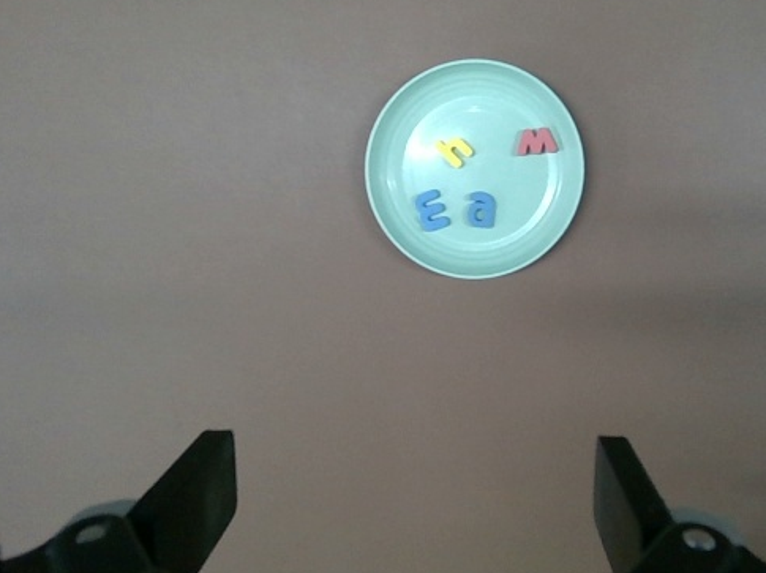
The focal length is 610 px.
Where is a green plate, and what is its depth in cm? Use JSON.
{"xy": [490, 253], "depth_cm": 58.3}
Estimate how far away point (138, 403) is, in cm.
63.9
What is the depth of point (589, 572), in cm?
62.0
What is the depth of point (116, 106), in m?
0.604
